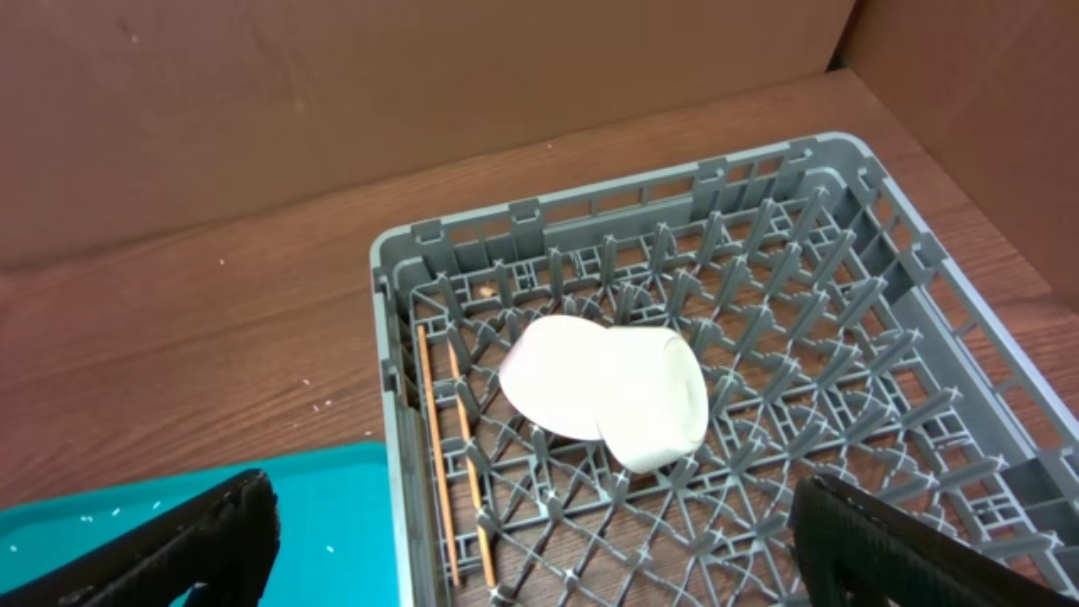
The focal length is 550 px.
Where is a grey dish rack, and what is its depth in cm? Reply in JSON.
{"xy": [762, 247], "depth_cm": 58.5}
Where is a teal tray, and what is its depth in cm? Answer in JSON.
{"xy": [334, 567], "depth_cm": 46.1}
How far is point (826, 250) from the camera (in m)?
0.565
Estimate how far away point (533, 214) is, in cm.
53.3
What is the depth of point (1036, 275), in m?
0.549
